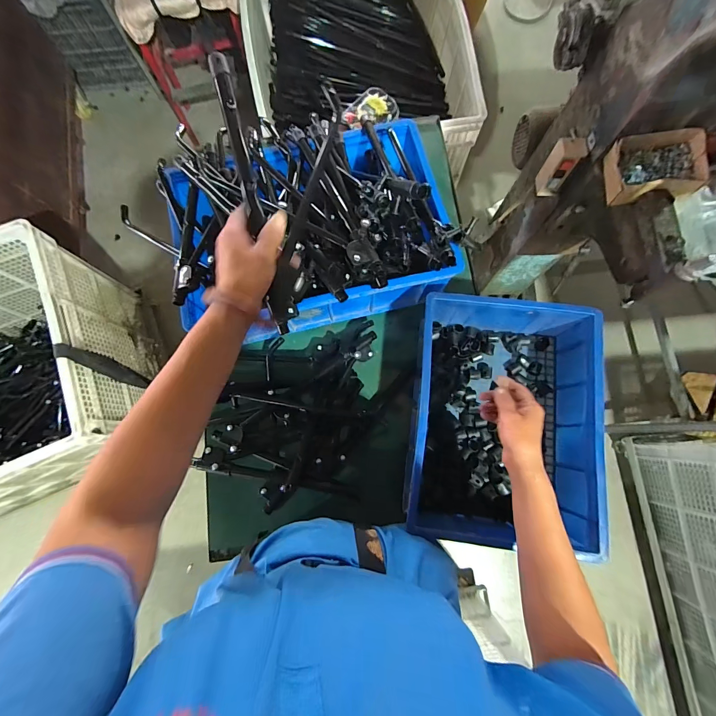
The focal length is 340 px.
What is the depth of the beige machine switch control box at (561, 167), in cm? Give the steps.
Endpoints: (581, 138), (536, 195)
Physical span ≈ 15.6 cm
Span in pixels = √((581 − 536)² + (195 − 138)²) = 73 px
Depth = focal length × physical span / span in pixels = 340 × 15.6 / 73 = 72.7 cm
